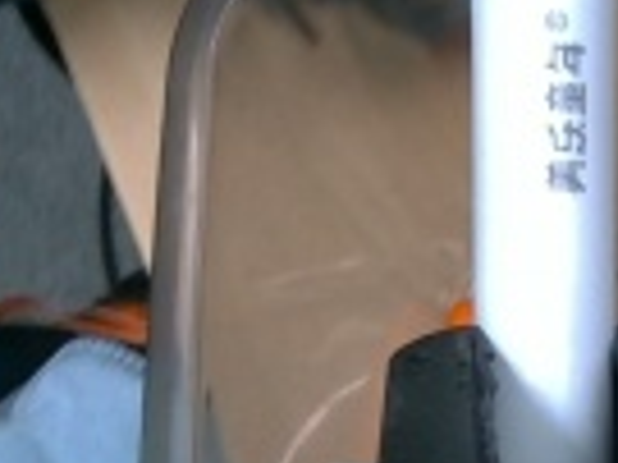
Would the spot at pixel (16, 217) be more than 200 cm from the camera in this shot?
No.

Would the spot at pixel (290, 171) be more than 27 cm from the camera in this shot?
No.

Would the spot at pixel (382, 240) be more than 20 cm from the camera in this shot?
Yes.

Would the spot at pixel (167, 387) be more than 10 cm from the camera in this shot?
Yes.

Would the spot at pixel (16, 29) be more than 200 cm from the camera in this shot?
No.

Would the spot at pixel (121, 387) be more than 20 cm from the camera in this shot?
Yes.

